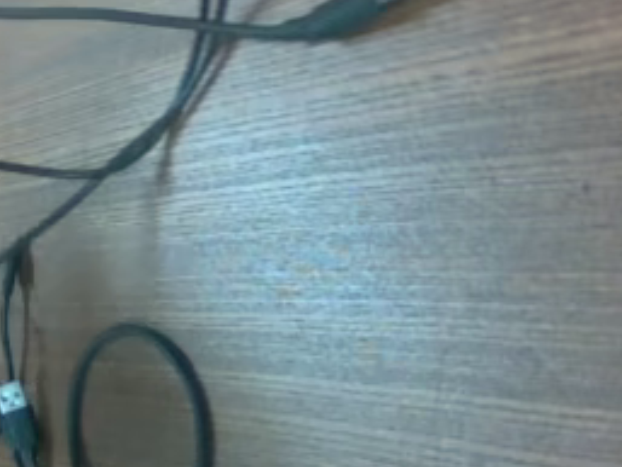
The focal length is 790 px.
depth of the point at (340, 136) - 0.25 metres
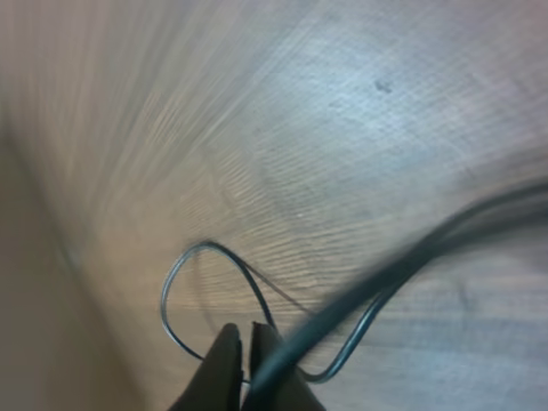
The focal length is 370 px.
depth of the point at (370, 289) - 0.15 metres
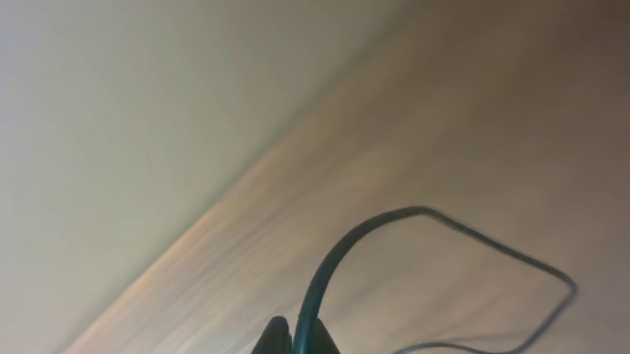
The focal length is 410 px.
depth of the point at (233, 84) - 0.54 metres
